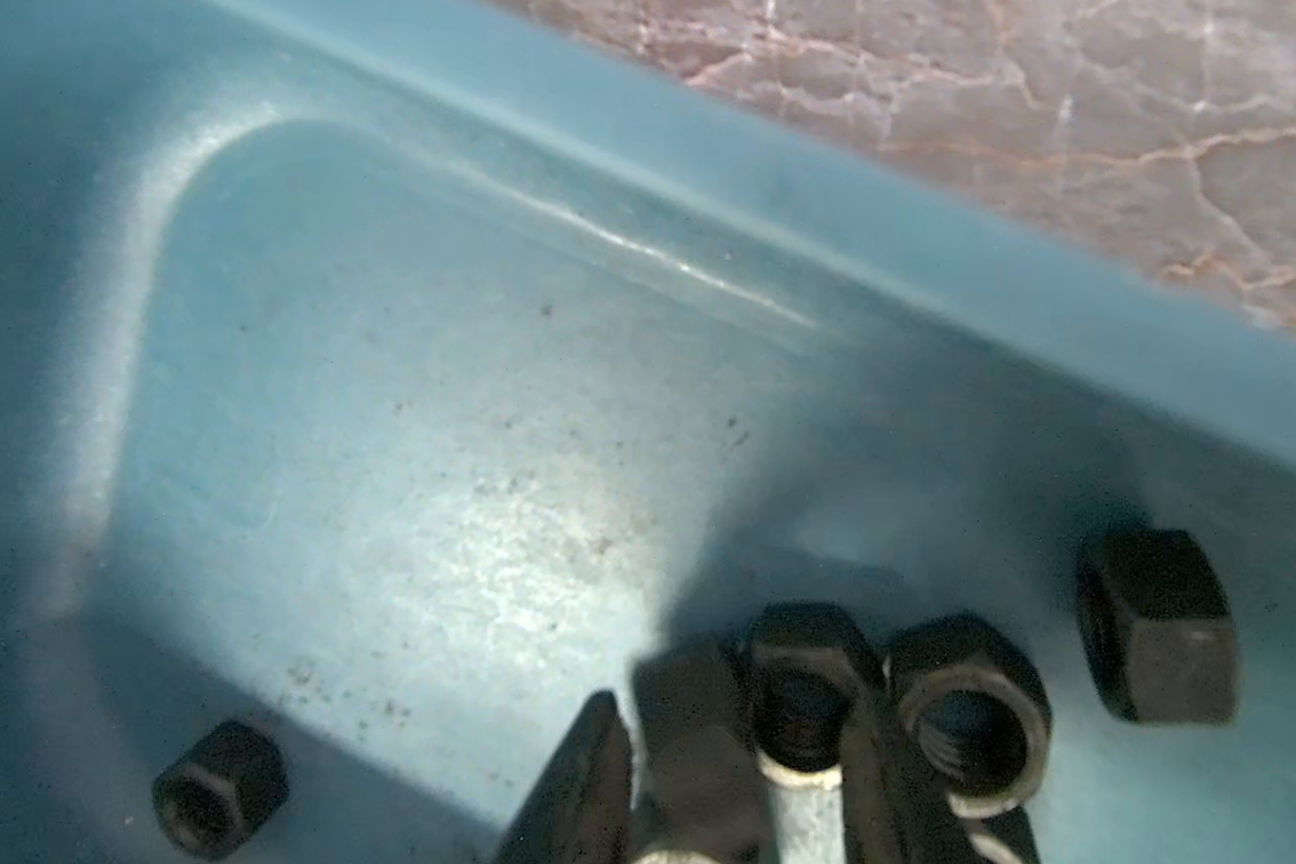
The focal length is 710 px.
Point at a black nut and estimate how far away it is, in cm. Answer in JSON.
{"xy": [221, 788], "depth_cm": 11.9}
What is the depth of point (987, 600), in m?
0.100
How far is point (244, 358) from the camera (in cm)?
11.3
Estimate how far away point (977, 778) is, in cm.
9.7
